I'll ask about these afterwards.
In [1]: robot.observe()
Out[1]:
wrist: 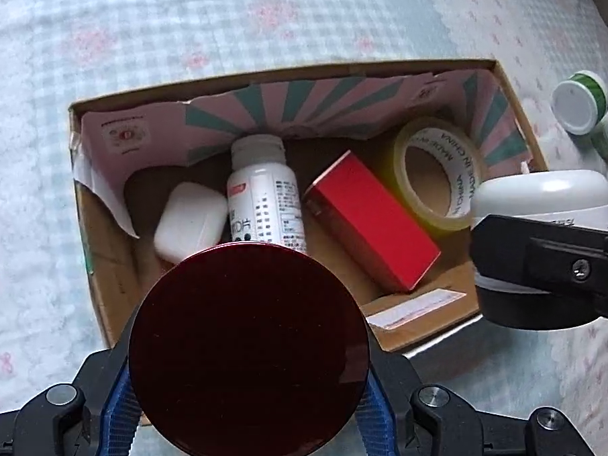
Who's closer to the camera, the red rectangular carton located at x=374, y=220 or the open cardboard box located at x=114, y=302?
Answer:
The open cardboard box.
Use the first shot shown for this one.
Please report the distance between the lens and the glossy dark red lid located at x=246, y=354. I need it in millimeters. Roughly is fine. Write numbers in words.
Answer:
Seventy-nine millimetres.
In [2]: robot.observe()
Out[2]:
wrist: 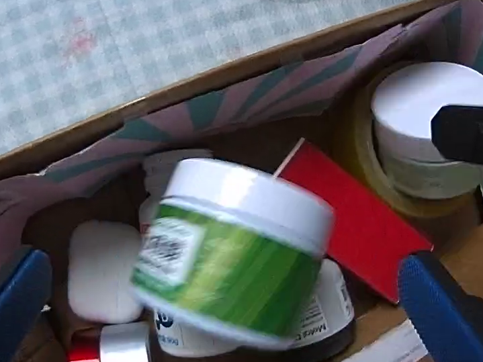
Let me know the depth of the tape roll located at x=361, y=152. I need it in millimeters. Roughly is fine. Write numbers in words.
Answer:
Two hundred twelve millimetres.
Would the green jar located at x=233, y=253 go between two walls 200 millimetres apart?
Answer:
Yes.
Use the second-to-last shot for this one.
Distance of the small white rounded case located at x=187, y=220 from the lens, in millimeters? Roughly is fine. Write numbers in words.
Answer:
Two hundred seventy millimetres.
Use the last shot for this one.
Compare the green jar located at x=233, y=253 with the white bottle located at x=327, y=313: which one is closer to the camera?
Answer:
The green jar.
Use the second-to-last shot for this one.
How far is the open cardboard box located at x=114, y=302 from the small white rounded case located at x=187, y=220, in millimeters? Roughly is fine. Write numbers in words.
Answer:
Eighty-eight millimetres.
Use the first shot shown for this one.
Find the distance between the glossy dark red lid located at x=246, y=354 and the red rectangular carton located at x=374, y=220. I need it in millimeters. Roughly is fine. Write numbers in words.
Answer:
Two hundred thirteen millimetres.
